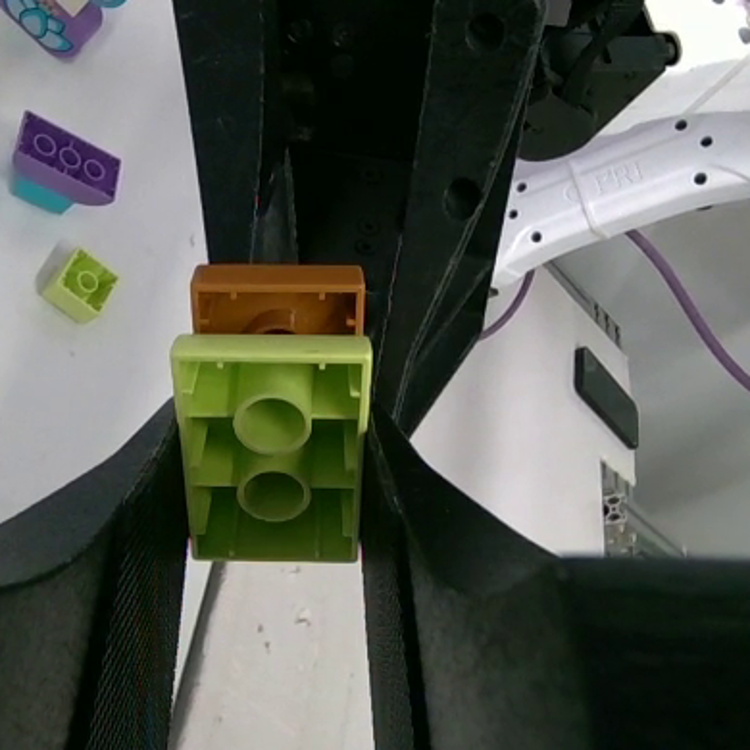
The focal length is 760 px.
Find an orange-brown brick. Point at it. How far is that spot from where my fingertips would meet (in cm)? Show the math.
Where the fingertips would meet: at (279, 413), depth ~ 14.9 cm
Orange-brown brick: at (279, 299), depth ~ 13.6 cm
Forward = object depth - fingertip depth = 13.6 - 14.9 = -1.3 cm
Right of the fingertips ~ 0.1 cm
Down from the fingertips ~ -2.2 cm
Distance = sqrt(forward**2 + right**2 + down**2) = sqrt((-1.3)**2 + 0.1**2 + (-2.2)**2) = 2.6 cm
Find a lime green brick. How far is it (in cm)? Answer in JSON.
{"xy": [275, 443], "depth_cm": 12.5}
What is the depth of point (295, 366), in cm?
12.3
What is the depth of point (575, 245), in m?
0.491
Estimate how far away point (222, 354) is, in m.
0.117
